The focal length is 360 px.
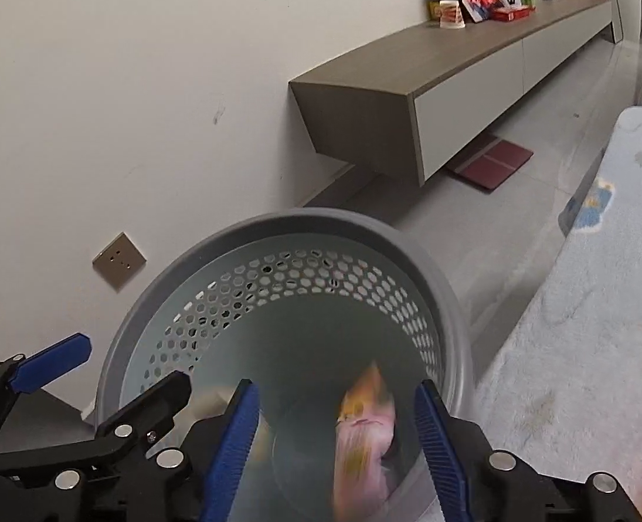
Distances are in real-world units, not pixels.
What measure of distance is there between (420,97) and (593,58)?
6.391 feet

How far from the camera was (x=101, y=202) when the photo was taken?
0.575m

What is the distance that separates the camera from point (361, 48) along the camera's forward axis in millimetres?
784

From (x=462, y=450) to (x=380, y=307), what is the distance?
0.727ft

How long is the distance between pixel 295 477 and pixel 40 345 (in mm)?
591

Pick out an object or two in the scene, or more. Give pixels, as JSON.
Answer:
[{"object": "pink snack wrapper", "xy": [364, 447]}]

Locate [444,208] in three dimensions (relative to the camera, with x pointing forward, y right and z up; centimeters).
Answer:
(87.9, 31.1, 14.0)

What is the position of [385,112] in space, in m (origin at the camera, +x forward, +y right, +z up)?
(0.604, 0.112, 0.269)

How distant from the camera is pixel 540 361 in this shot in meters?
0.169

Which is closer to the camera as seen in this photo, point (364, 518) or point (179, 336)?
point (364, 518)

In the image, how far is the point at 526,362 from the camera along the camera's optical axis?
171 mm

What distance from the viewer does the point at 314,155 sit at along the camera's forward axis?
0.869 m

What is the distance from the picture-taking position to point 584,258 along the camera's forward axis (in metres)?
0.202

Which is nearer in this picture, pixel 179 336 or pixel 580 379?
pixel 580 379

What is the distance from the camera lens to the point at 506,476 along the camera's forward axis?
62 mm

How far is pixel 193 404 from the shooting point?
1.017ft

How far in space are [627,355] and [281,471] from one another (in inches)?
15.35

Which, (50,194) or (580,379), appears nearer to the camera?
(580,379)
